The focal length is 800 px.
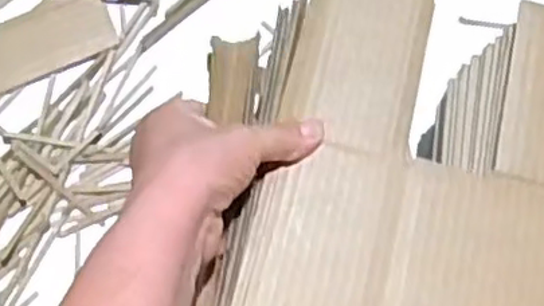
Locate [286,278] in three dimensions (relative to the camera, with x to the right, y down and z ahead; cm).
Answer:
(0.7, 6.5, 42.7)

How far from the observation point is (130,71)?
56.0cm

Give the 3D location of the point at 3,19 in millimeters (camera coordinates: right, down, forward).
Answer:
(-193, -96, 563)

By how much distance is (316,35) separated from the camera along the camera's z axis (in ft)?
1.578

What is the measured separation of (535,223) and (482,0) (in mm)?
214

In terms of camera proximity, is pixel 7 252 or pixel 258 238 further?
pixel 7 252

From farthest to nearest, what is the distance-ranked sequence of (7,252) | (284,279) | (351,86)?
(7,252) → (351,86) → (284,279)

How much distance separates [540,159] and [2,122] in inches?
13.54

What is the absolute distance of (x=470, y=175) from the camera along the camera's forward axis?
0.453m

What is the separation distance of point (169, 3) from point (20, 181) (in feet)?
0.542

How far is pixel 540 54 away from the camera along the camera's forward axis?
0.481 m

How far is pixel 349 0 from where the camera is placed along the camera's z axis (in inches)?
19.26

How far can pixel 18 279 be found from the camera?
0.515m

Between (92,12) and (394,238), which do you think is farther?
(92,12)

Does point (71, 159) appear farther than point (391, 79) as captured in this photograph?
Yes

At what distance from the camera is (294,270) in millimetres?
428

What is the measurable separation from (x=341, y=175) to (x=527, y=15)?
15.5 centimetres

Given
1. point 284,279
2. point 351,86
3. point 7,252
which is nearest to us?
point 284,279

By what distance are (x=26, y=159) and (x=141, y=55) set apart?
0.108 metres

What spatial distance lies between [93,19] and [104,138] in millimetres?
90

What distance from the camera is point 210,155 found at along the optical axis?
40.6 centimetres

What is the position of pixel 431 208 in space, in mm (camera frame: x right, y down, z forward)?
(87, 30, 446)

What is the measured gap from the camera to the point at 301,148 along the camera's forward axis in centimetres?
43.5
